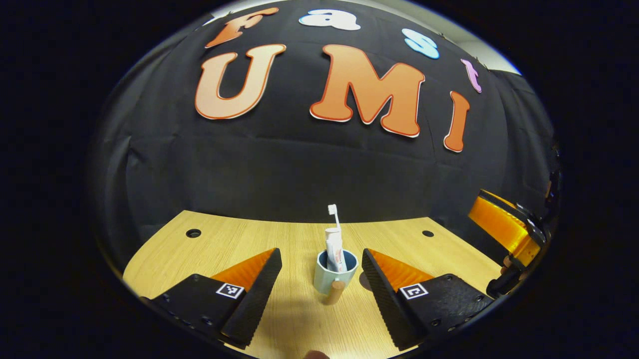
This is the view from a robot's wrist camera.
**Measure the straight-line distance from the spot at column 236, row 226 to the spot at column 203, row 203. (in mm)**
Estimated: 178 millimetres.

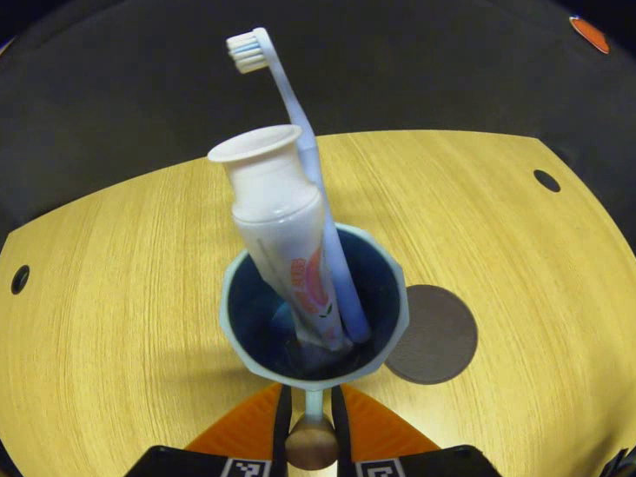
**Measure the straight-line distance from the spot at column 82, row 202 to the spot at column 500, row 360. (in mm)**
Estimated: 641 millimetres.

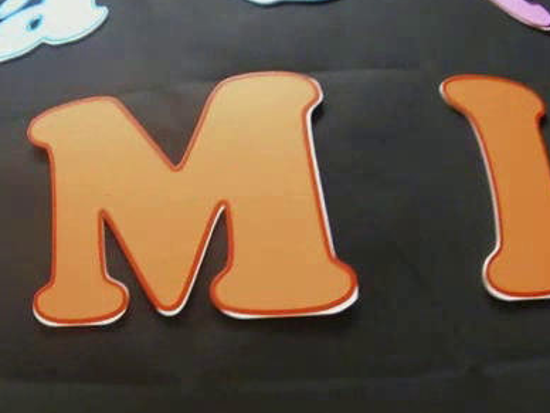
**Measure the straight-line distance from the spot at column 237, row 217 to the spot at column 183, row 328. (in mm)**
Estimated: 137 millimetres.

